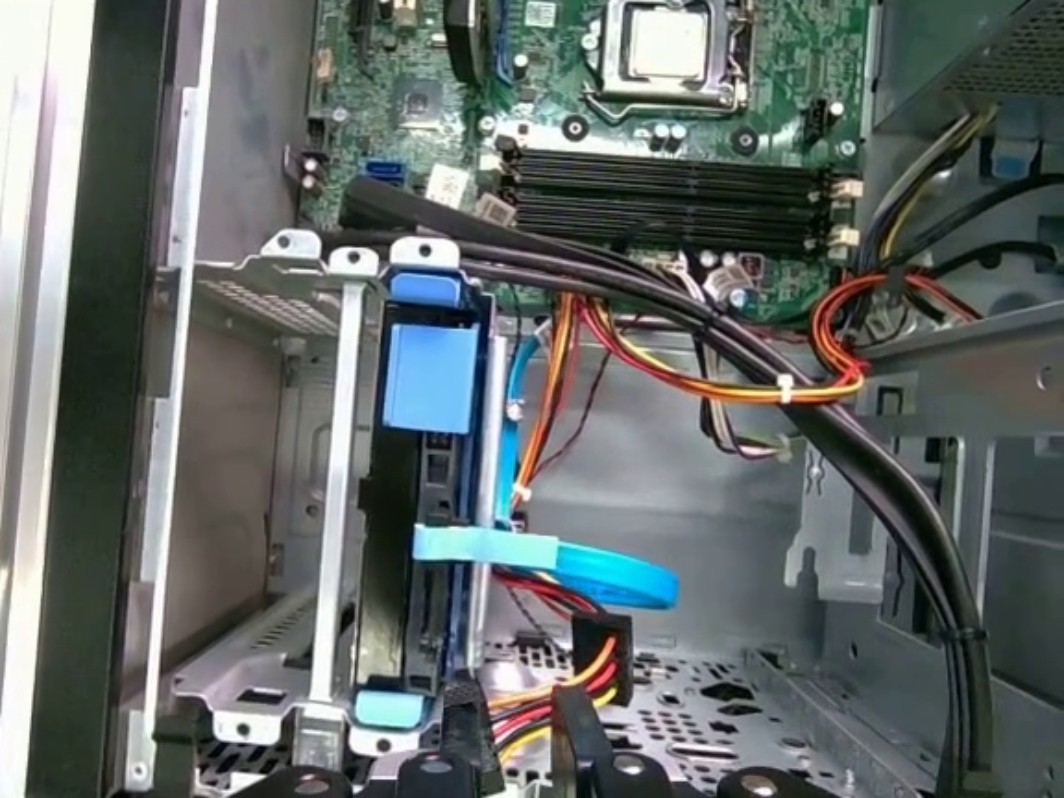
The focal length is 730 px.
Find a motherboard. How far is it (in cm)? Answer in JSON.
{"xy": [651, 117], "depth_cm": 32.4}
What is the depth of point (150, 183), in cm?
17.1
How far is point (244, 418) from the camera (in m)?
0.291
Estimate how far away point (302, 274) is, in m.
0.203
